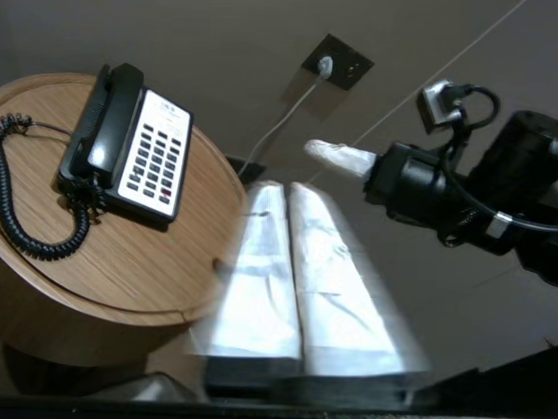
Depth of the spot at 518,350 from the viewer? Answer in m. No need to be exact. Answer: 0.81 m.
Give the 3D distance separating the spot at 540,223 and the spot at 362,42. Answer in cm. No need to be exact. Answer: 66 cm.
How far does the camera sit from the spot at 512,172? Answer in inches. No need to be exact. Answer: 14 in.
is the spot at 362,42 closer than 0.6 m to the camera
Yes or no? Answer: No.
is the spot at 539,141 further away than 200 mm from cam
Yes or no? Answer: Yes.
